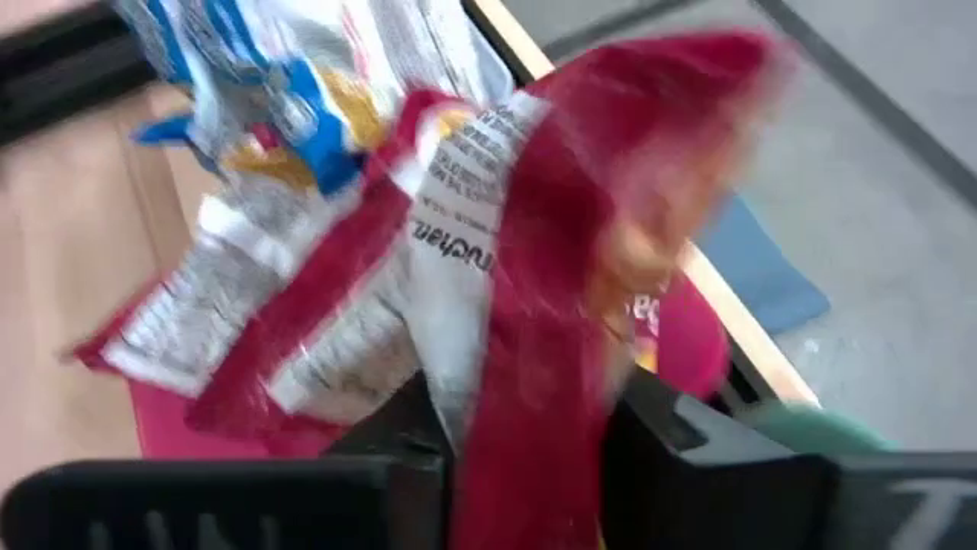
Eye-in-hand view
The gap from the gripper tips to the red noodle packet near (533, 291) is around 1.6 in.
